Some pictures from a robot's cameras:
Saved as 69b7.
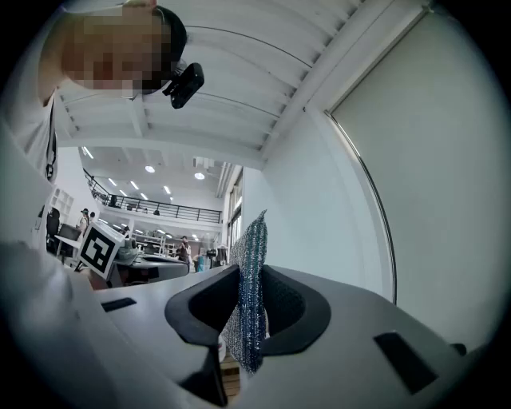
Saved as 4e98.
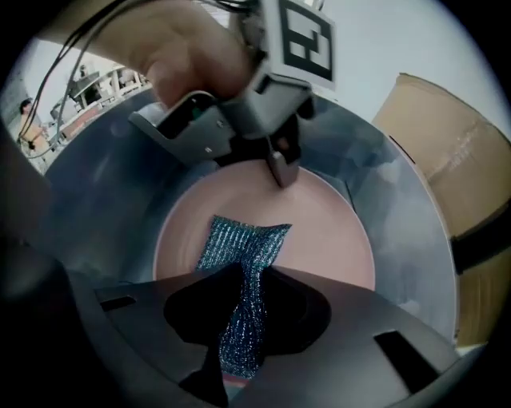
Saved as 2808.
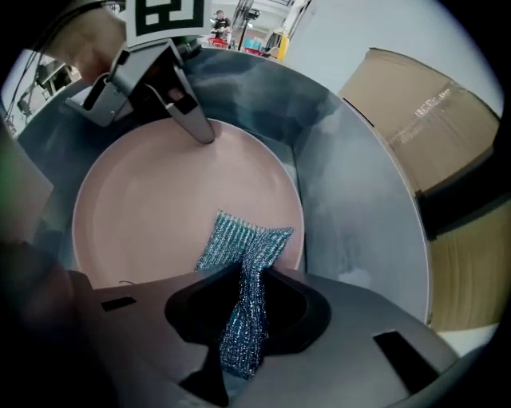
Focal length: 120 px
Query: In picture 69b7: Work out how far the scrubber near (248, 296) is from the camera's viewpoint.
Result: Approximately 9 cm.
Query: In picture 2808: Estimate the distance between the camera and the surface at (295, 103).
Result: Approximately 16 cm.
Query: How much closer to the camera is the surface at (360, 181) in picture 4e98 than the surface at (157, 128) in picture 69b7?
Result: 115 cm.
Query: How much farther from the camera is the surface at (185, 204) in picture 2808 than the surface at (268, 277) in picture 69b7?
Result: 4 cm.
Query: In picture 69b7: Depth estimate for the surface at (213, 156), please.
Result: Approximately 164 cm.
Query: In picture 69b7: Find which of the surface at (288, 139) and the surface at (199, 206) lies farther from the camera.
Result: The surface at (199, 206).
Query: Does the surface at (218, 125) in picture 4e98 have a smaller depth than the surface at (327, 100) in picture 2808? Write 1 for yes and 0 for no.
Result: 1
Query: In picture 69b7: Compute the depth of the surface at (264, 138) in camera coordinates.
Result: Approximately 168 cm.
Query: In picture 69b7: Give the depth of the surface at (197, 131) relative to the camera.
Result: Approximately 148 cm.
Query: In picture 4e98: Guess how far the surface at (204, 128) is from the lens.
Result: Approximately 7 cm.
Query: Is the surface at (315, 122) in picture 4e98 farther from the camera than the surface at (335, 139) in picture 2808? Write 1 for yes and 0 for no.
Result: 1
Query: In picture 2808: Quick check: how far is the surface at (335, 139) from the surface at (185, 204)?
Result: Approximately 20 cm.
